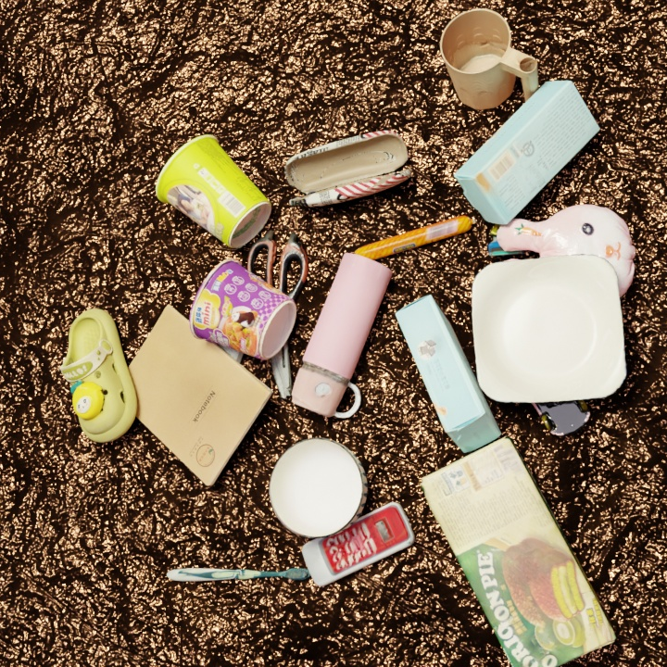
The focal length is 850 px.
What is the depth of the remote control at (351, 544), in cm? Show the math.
Opposite edges: (306, 568), (408, 519)
Real size across the view ≈ 13.5 cm
Size in pixels = √((408 − 306)² + (568 − 519)²) = 113 px
Distance = focal length × real size / size in pixels = 850 × 13.5 / 113 = 101.5 cm
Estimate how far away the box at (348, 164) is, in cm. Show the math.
Opposite edges: (288, 183), (407, 152)
Real size across the view ≈ 15.9 cm
Size in pixels = √((407 − 288)² + (183 − 152)²) = 123 px
Distance = focal length × real size / size in pixels = 850 × 15.9 / 123 = 109.9 cm
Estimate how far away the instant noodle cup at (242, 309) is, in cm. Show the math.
Opposite edges: (198, 289), (289, 335)
Real size across the view ≈ 12.7 cm
Size in pixels = √((289 − 198)² + (335 − 289)²) = 102 px
Distance = focal length × real size / size in pixels = 850 × 12.7 / 102 = 105.8 cm
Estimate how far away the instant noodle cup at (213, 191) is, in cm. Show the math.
Opposite edges: (170, 157), (266, 222)
Real size across the view ≈ 15.3 cm
Size in pixels = √((266 − 170)² + (222 − 157)²) = 116 px
Distance = focal length × real size / size in pixels = 850 × 15.3 / 116 = 112.1 cm
